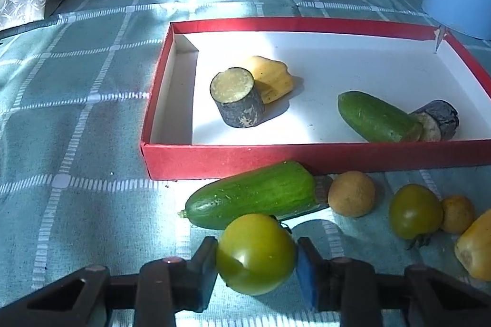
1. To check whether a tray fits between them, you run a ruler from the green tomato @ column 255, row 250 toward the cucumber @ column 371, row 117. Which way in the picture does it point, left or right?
right
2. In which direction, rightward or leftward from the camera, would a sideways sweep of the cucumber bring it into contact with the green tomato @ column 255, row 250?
leftward
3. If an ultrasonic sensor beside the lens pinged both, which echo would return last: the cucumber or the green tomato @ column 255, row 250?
the cucumber
